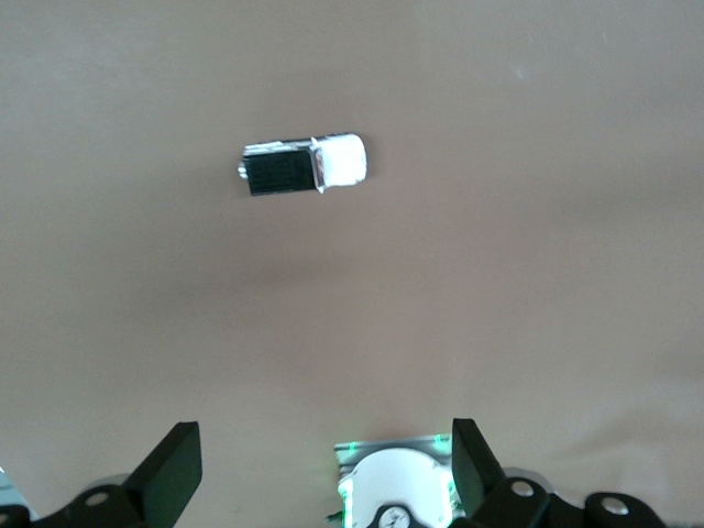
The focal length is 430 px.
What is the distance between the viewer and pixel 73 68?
0.440 metres

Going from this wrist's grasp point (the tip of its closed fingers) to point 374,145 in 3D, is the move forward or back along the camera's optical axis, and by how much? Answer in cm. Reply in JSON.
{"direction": "forward", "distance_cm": 30.1}

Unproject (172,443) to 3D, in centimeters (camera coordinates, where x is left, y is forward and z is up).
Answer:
(5.7, 13.2, -5.5)

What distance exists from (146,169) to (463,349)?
0.456 meters

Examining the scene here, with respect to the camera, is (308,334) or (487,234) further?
(308,334)

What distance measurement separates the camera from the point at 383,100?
444mm

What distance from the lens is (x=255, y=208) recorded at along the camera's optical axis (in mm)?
502

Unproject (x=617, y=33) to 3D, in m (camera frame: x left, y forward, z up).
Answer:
(-0.253, 0.408, 0.227)

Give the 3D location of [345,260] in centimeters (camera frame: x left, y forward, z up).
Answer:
(1.2, 52.8, 1.1)

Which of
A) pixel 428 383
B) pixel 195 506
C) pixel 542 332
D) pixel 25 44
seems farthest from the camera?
pixel 195 506

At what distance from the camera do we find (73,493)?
0.753 m

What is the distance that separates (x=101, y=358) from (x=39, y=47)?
1.309 feet

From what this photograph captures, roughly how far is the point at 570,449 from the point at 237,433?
52.2cm

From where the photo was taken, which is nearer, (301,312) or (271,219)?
(271,219)

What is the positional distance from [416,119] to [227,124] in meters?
0.204

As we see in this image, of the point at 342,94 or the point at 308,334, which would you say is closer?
the point at 342,94

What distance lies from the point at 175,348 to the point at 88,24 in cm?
39.7

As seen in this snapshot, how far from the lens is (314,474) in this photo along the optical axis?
2.314 feet

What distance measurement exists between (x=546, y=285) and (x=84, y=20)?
58.6 cm

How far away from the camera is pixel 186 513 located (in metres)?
0.763

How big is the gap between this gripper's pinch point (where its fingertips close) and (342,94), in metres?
0.370

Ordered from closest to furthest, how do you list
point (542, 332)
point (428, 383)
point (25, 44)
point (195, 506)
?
point (25, 44) < point (542, 332) < point (428, 383) < point (195, 506)

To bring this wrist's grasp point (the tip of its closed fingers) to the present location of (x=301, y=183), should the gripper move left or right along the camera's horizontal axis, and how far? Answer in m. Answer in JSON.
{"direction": "left", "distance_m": 0.045}

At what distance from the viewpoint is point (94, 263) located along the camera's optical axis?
1.778 feet

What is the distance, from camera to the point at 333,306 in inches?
21.97

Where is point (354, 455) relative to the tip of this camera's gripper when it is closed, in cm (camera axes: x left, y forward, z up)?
(-0.9, 51.7, -23.8)

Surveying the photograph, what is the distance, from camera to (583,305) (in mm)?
543
